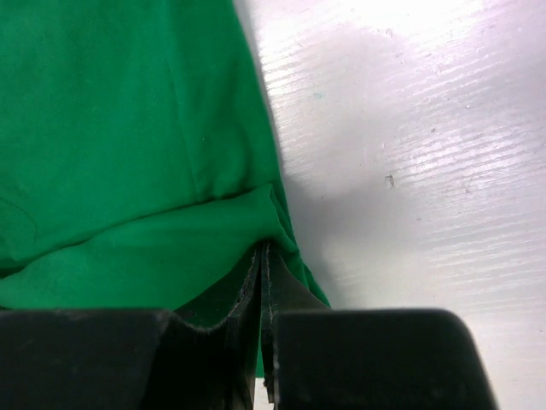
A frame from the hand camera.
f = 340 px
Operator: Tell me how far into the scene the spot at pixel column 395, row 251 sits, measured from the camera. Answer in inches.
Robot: 5.9
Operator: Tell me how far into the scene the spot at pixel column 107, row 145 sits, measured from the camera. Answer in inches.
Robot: 6.2
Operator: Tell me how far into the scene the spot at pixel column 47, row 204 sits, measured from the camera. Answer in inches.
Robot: 7.0
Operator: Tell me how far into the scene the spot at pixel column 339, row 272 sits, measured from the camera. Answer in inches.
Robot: 6.3
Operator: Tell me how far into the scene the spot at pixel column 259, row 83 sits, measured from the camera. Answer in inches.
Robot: 5.3
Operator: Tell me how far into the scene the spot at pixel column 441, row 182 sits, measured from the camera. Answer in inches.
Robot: 5.3
